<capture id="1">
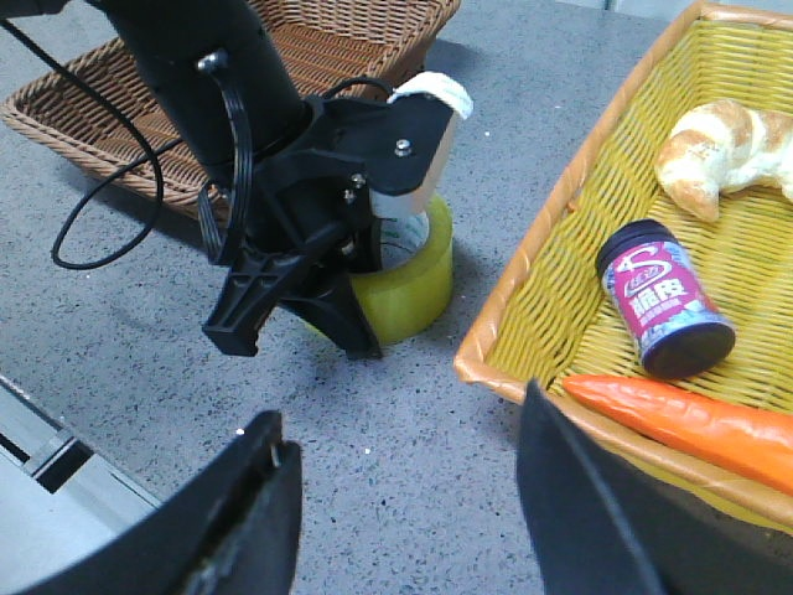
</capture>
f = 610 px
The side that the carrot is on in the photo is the right.
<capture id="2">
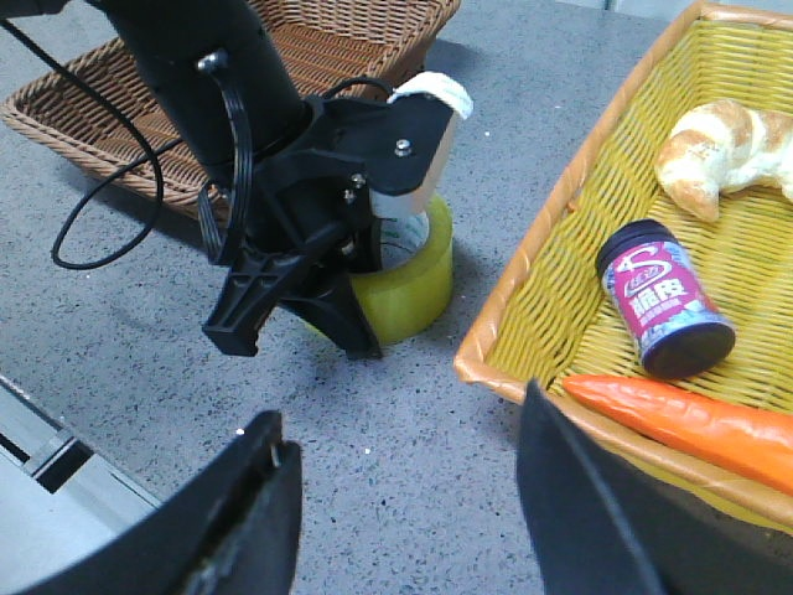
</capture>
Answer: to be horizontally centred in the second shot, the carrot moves left.
